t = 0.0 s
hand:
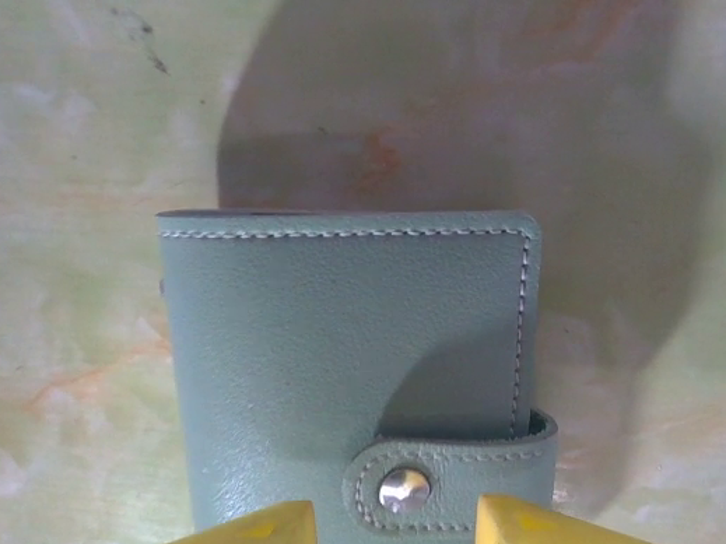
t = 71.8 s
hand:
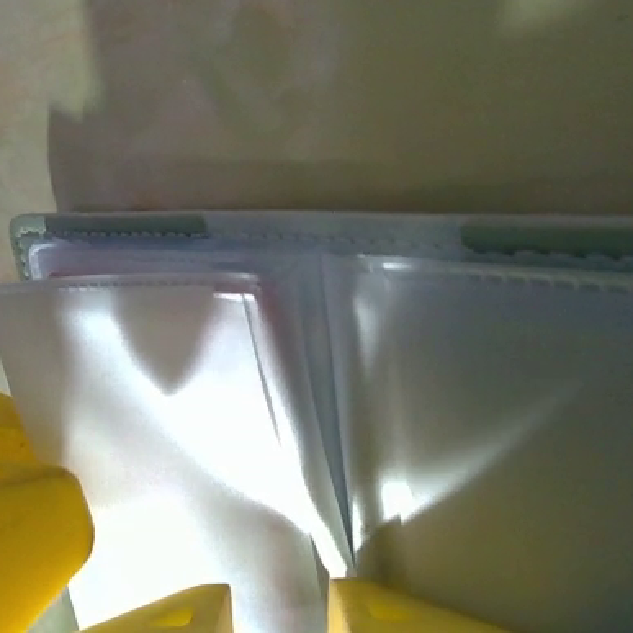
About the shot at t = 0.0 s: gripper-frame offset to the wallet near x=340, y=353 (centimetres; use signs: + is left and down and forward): (1.0, -2.2, 2.1)
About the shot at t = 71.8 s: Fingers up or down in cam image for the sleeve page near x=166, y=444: up
